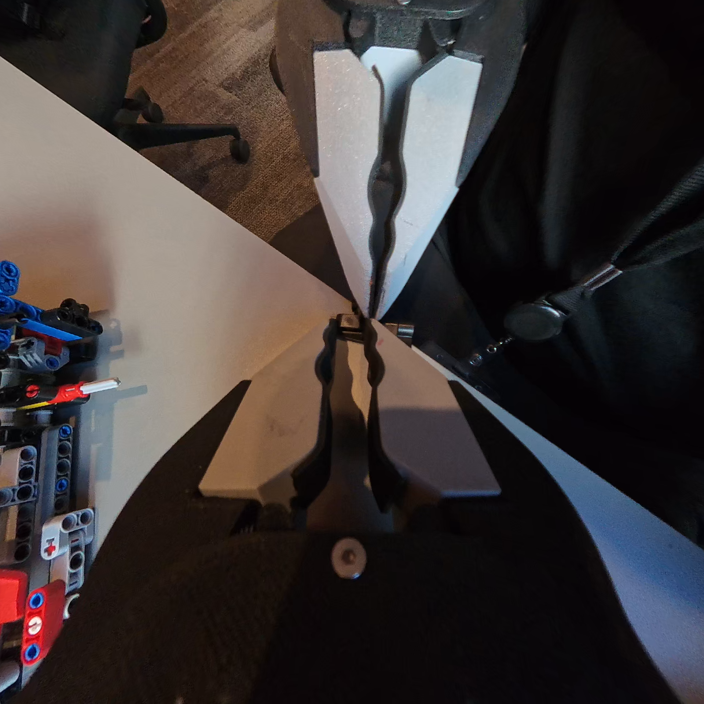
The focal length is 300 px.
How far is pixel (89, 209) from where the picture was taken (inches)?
7.3in.
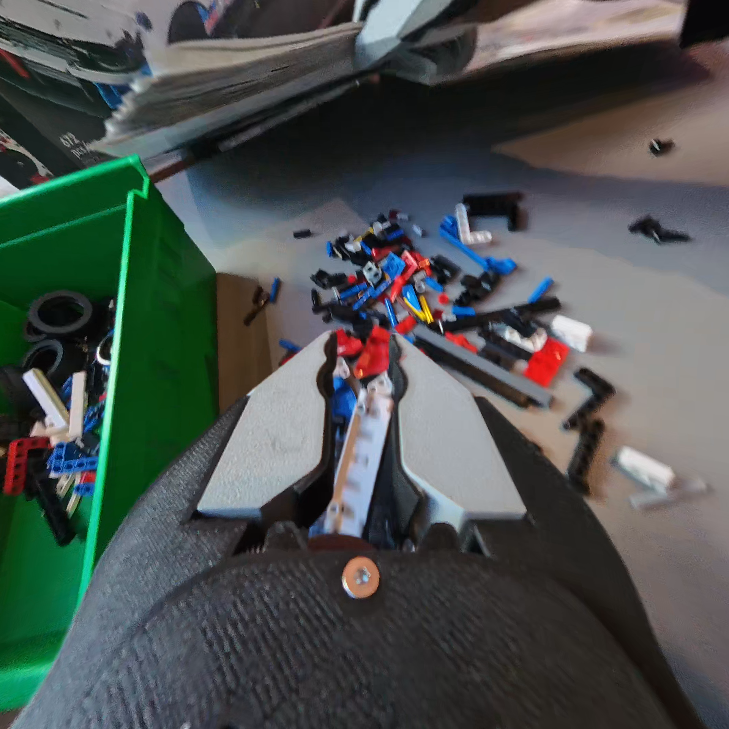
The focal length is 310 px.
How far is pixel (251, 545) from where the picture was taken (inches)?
2.4in.
